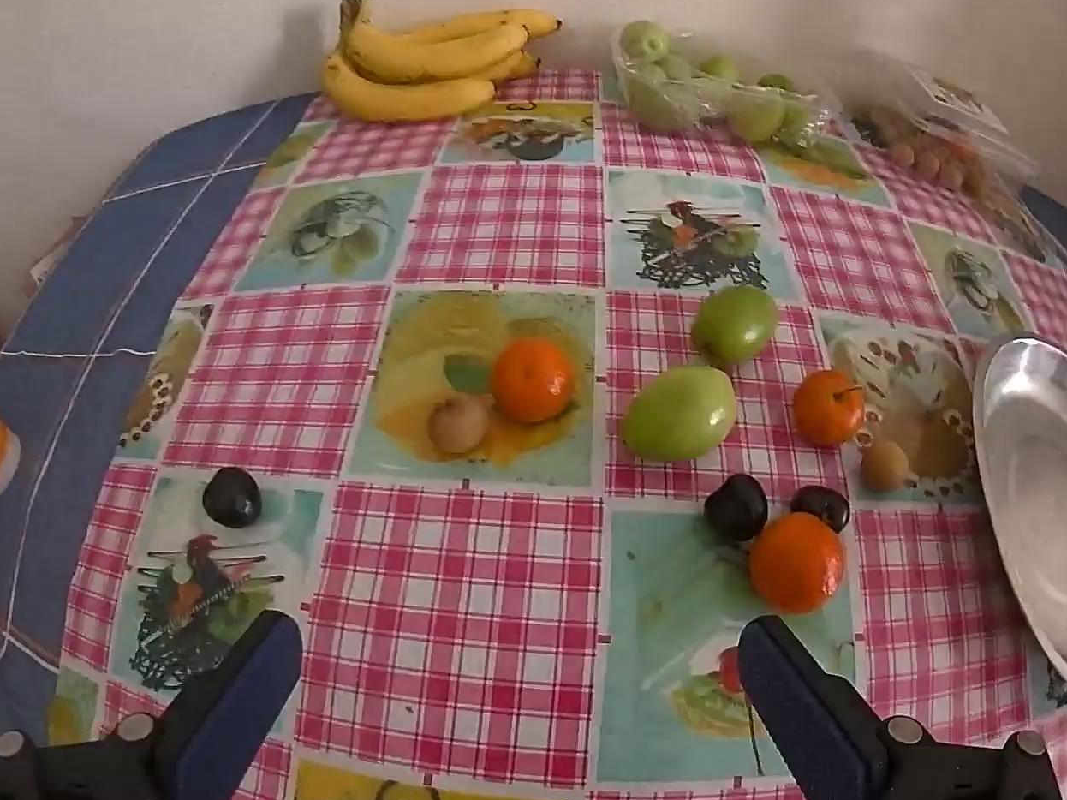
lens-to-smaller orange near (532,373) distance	8.8 inches
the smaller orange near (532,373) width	1.4 inches
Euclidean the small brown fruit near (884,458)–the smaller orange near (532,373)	6.7 inches
